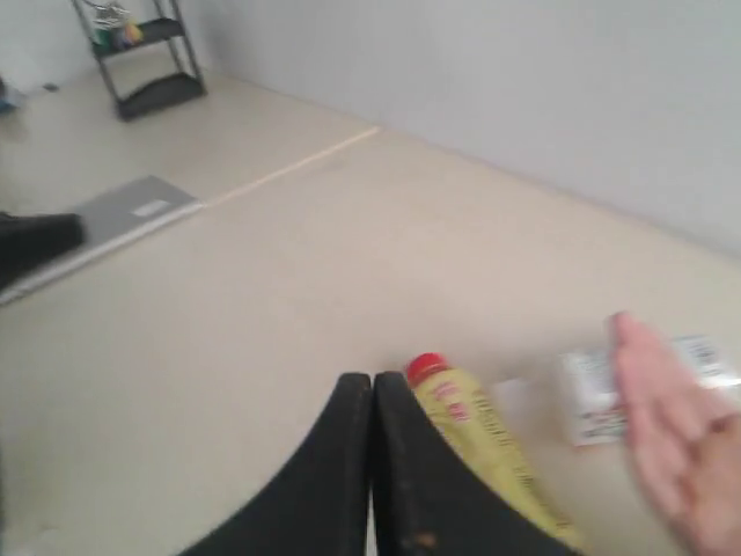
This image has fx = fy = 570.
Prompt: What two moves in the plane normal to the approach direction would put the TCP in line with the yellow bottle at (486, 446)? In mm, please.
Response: right by 87 millimetres, down by 199 millimetres

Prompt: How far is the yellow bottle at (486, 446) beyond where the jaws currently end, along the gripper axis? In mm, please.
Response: ~234 millimetres

